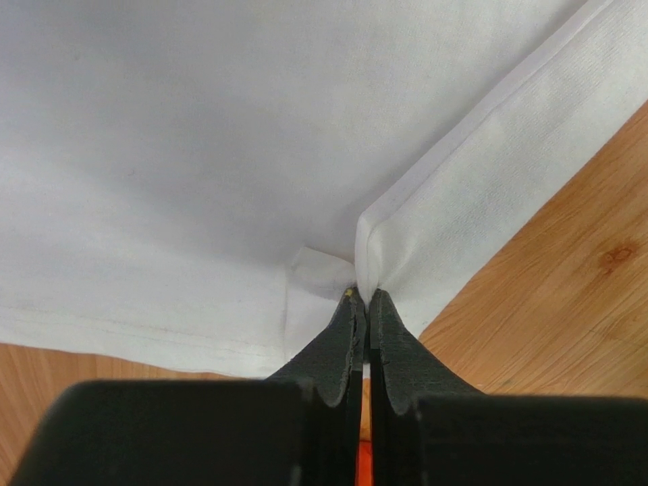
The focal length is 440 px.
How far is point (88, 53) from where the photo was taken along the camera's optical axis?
118mm

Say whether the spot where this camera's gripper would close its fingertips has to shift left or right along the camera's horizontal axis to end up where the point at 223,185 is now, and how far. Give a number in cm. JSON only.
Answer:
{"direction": "left", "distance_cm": 4.7}

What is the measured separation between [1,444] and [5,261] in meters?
0.160

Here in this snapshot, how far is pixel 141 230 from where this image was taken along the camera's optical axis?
0.158m

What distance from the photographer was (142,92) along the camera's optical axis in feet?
0.411

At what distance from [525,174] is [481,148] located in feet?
0.060

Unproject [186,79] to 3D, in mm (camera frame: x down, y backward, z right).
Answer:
(-44, -122, -36)

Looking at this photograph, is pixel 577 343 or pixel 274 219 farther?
pixel 577 343

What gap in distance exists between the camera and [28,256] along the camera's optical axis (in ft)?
0.551

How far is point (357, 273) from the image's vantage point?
157 millimetres

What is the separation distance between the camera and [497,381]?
210 millimetres

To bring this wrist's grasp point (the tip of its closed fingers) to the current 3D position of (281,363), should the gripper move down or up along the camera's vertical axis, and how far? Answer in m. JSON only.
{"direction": "down", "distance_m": 0.034}

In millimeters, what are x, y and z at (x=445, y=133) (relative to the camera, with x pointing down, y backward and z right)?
(-33, -127, 36)

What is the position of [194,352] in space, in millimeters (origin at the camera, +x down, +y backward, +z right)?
(49, -200, -57)

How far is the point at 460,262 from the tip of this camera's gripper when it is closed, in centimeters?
3.8

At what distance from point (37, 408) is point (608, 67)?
0.950ft

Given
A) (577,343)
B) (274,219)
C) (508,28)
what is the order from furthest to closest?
(577,343), (274,219), (508,28)

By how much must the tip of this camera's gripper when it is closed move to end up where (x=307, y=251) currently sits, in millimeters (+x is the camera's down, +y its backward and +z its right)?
(-17, -12, -21)

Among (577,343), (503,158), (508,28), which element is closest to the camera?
(508,28)

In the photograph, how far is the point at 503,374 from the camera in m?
0.206

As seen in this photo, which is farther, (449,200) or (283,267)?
(283,267)

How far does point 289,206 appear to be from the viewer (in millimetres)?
148

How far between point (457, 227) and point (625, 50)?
0.068m

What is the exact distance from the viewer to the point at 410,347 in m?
0.092

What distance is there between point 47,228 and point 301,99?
101 mm

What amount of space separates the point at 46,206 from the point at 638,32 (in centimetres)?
18.3
